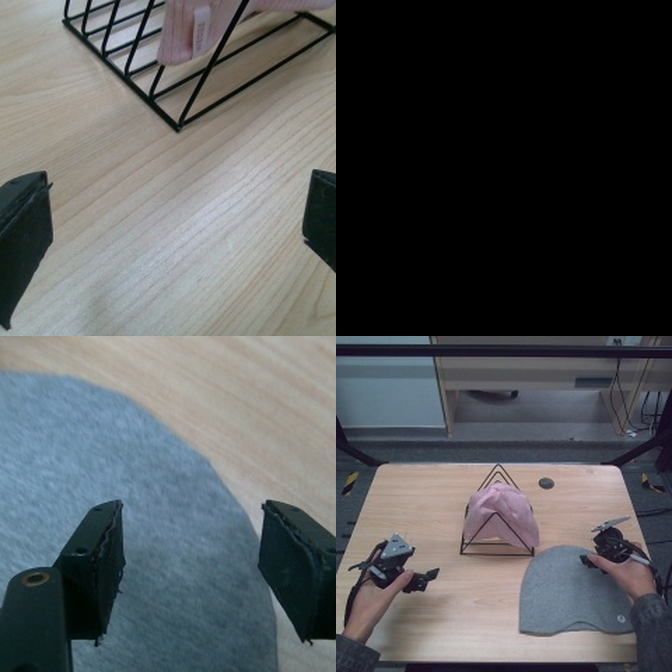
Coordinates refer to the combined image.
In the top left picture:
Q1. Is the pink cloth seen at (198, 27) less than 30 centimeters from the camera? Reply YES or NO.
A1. YES.

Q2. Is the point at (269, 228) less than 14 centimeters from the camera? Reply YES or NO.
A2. NO.

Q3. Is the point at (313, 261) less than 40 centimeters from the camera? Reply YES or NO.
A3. YES.

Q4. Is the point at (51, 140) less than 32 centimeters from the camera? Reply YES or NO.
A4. YES.

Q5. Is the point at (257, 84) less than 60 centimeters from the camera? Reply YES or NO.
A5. YES.

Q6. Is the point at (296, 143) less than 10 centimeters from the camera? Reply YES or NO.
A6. NO.

